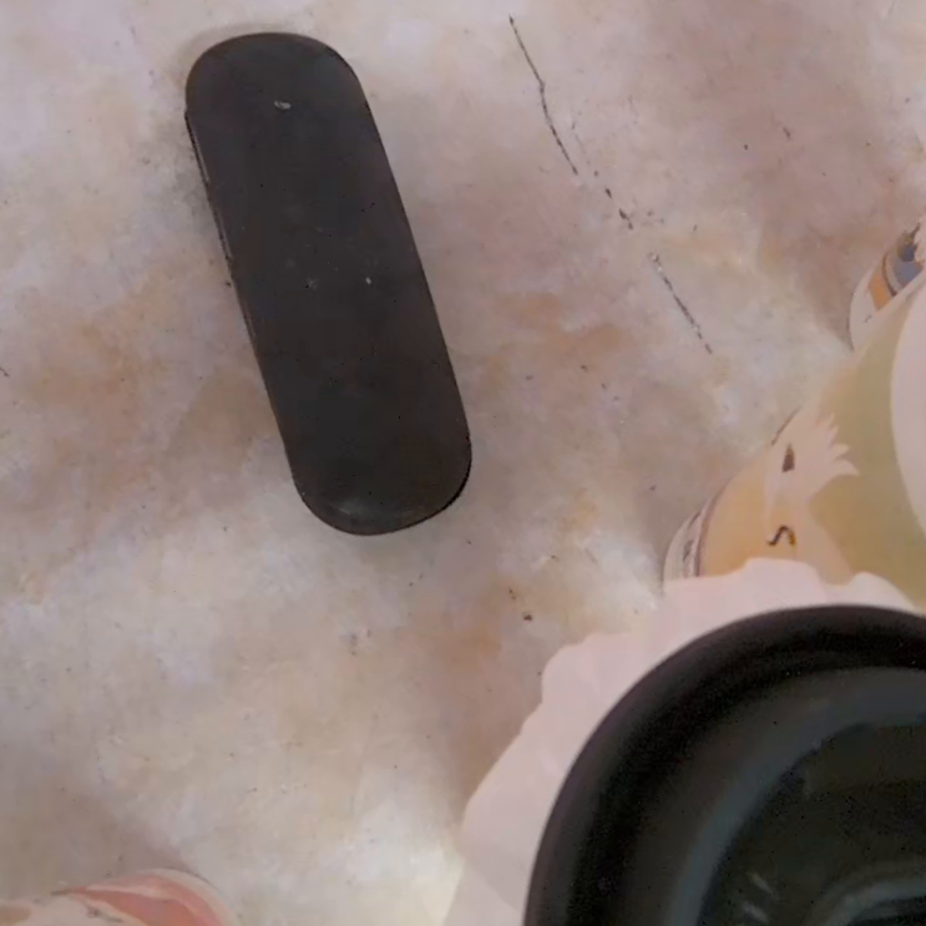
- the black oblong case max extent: 6in.
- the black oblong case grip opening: 2in.
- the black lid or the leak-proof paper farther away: The leak-proof paper.
